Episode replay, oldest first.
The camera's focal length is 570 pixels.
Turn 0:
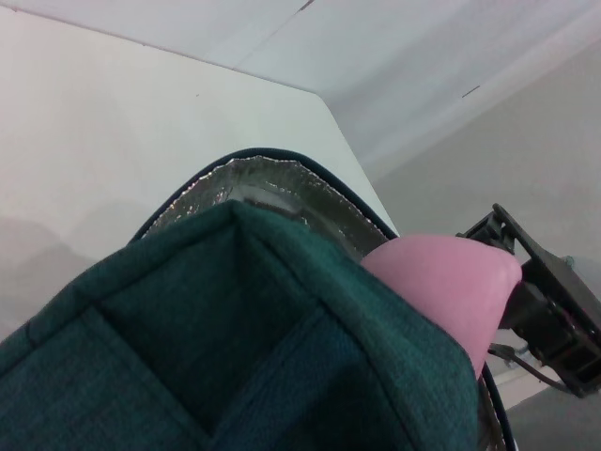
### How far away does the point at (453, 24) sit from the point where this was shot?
About 83.1 centimetres

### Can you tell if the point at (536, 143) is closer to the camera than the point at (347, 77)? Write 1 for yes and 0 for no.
0

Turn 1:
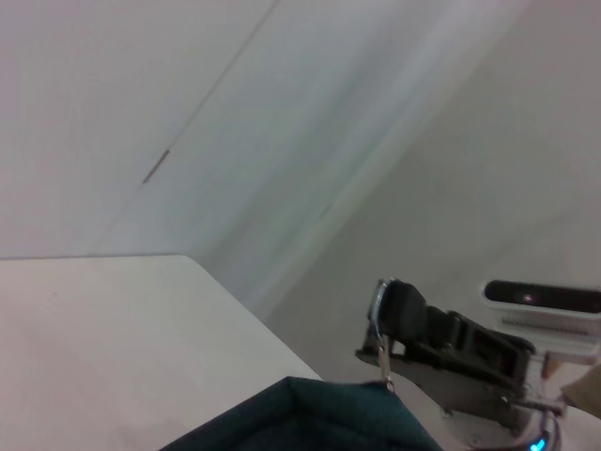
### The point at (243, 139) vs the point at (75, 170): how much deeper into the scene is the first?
About 21.1 centimetres

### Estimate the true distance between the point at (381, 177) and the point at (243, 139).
About 86.5 centimetres

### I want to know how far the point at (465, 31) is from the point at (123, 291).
About 88.0 centimetres

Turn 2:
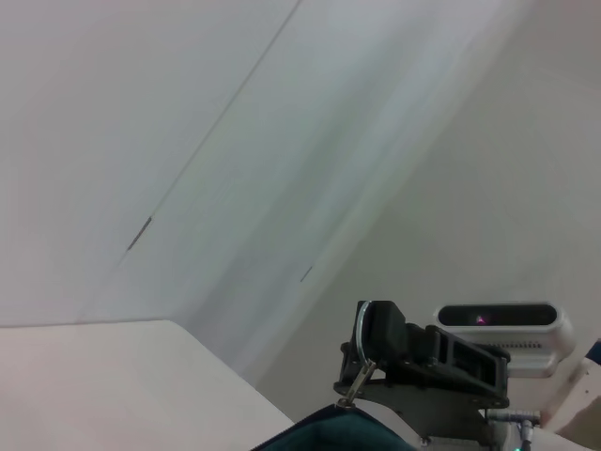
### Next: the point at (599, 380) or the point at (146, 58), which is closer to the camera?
The point at (146, 58)

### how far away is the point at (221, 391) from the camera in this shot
About 73.1 centimetres

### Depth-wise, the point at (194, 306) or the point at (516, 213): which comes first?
The point at (194, 306)

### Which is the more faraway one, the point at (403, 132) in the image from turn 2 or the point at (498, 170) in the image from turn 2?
The point at (498, 170) in the image from turn 2

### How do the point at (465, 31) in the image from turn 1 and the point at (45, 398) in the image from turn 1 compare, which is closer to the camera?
The point at (45, 398) in the image from turn 1

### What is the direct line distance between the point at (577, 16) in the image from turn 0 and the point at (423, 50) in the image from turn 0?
About 42.5 centimetres

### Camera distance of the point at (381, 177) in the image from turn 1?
About 150.7 centimetres

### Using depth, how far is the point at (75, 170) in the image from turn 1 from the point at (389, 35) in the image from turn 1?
About 53.0 centimetres

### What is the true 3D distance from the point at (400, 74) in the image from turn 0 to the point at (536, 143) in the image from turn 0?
About 69.9 centimetres

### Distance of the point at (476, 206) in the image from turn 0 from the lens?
About 153.6 centimetres

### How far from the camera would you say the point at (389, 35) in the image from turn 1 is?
About 83.5 centimetres

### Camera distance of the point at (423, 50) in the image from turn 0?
About 87.1 centimetres

